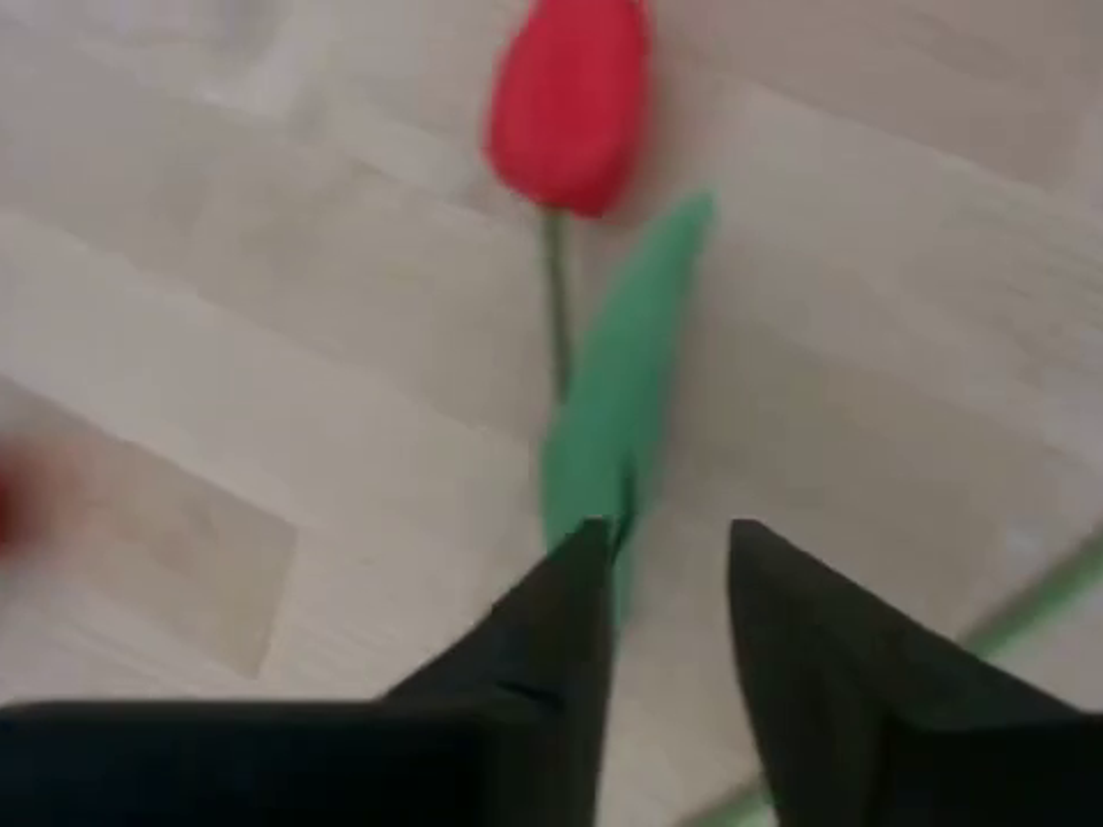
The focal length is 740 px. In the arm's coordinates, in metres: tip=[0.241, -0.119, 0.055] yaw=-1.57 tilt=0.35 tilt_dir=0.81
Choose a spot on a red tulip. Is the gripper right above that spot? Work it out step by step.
Red tulip: pixel (573, 97)
Going straight down, the gripper lands at: (721, 466)
Offset right in the picture ≈ -0.026 m
Offset up in the picture ≈ 0.075 m
Picture right, in the arm's axes = (cos(yaw), sin(yaw)) = (cos(-1.57), sin(-1.57)) = (0.001, -1.000)
Picture up, in the arm's axes = (-sin(yaw), cos(yaw)) = (1.000, 0.001)
Move = offset right × picture right + offset up × picture up = -0.026 × (0.001, -1.000) + 0.075 × (1.000, 0.001) = (0.075, 0.026) m
Goal = tip + move = (0.241, -0.119) + (0.075, 0.026) = (0.316, -0.093) m
Length of the move = √(0.075² + 0.026²) = 0.079 m
Lined up (within 0.02 m)? 0.079 ≥ 0.02, so no
